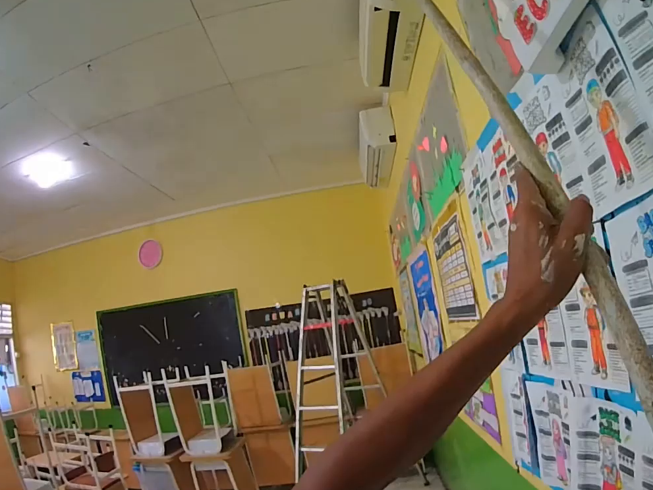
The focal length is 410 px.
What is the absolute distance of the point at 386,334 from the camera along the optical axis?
16.252 ft

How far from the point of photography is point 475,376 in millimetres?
305

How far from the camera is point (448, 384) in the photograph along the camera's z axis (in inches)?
11.89

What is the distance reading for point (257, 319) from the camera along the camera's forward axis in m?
5.162

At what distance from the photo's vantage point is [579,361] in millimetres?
670

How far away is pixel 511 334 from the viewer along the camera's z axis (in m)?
0.298

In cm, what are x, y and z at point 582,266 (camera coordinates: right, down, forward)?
(20.8, 1.7, 28.3)

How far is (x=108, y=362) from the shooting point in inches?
229.80

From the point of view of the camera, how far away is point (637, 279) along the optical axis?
0.456 meters

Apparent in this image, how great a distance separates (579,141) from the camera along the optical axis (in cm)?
57.1

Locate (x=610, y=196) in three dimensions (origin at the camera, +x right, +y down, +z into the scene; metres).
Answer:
(0.417, -0.078, 0.494)
